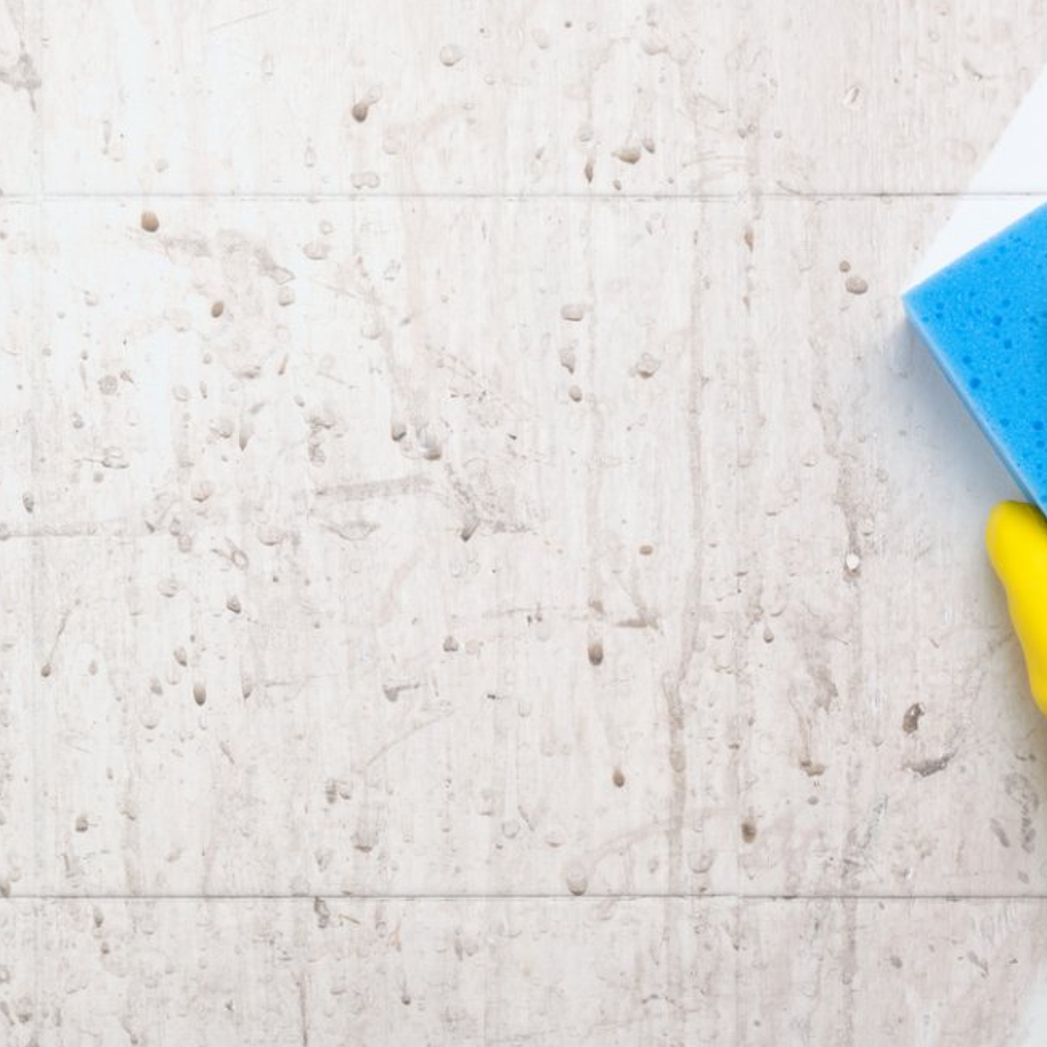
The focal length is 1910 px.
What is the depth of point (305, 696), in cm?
54.7
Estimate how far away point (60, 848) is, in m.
0.548
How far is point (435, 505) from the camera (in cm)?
54.7
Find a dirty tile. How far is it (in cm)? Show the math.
Pixel: (389, 548)
Edge pixels: (42, 710), (736, 386)
Size in pixels = √((736 − 42)² + (710 − 386)²) = 766 px
True size ≈ 21.9 cm
Depth = focal length × true size ÷ size in pixels = 1910 × 21.9 ÷ 766 = 54.6 cm
